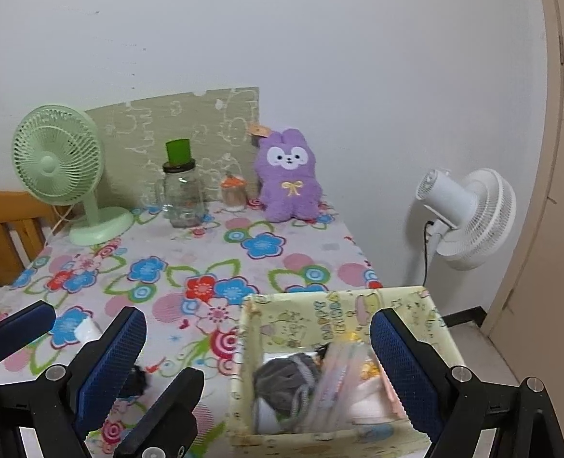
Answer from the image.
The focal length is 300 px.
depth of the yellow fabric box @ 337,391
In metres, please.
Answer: 0.230 metres
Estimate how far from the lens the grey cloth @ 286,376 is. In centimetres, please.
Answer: 24.3 centimetres
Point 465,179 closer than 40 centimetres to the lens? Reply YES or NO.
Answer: NO
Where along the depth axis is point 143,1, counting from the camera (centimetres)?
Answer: 48.5 centimetres
